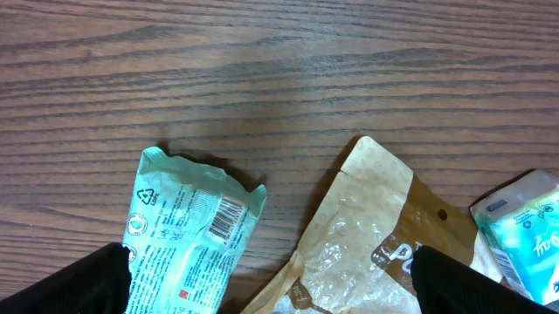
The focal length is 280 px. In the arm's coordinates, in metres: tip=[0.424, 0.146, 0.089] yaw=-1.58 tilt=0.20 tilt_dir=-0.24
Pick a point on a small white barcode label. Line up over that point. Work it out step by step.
Small white barcode label: at (231, 208)
Going straight down, the gripper lands at: (271, 176)
Gap right in the picture ≈ -0.023 m
Gap up in the picture ≈ -0.012 m
Picture right, in the arm's axes = (cos(yaw), sin(yaw)) = (cos(-1.58), sin(-1.58)) = (-0.009, -1.000)
Picture up, in the arm's axes = (-sin(yaw), cos(yaw)) = (1.000, -0.009)
Move = gap right · picture right + gap up · picture up = -0.023 · (-0.009, -1.000) + (-0.012) · (1.000, -0.009) = (-0.012, 0.023) m
New position = tip + move = (0.424, 0.146) + (-0.012, 0.023) = (0.412, 0.169) m
Distance to move = √((-0.012)² + 0.023²) = 0.026 m
Lined up before the move (within 0.02 m)? 0.026 ≥ 0.02, so no
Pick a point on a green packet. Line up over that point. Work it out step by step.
Green packet: at (195, 210)
Going straight down, the gripper lands at: (271, 176)
Gap right in the picture ≈ -0.045 m
Gap up in the picture ≈ -0.013 m
Picture right, in the arm's axes = (cos(yaw), sin(yaw)) = (cos(-1.58), sin(-1.58)) = (-0.009, -1.000)
Picture up, in the arm's axes = (-sin(yaw), cos(yaw)) = (1.000, -0.009)
Move = gap right · picture right + gap up · picture up = -0.045 · (-0.009, -1.000) + (-0.013) · (1.000, -0.009) = (-0.013, 0.045) m
New position = tip + move = (0.424, 0.146) + (-0.013, 0.045) = (0.411, 0.191) m
Distance to move = √((-0.013)² + 0.045²) = 0.047 m
Lined up before the move (within 0.02 m)? 0.047 ≥ 0.02, so no
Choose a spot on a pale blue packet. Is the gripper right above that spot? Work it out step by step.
Pale blue packet: at (515, 214)
Going straight down, the gripper lands at: (271, 176)
Gap right in the picture ≈ 0.146 m
Gap up in the picture ≈ -0.016 m
Picture right, in the arm's axes = (cos(yaw), sin(yaw)) = (cos(-1.58), sin(-1.58)) = (-0.009, -1.000)
Picture up, in the arm's axes = (-sin(yaw), cos(yaw)) = (1.000, -0.009)
Move = gap right · picture right + gap up · picture up = 0.146 · (-0.009, -1.000) + (-0.016) · (1.000, -0.009) = (-0.017, -0.146) m
New position = tip + move = (0.424, 0.146) + (-0.017, -0.146) = (0.407, 0.000) m
Distance to move = √((-0.017)² + (-0.146)²) = 0.147 m
Lined up (within 0.02 m)? 0.147 ≥ 0.02, so no
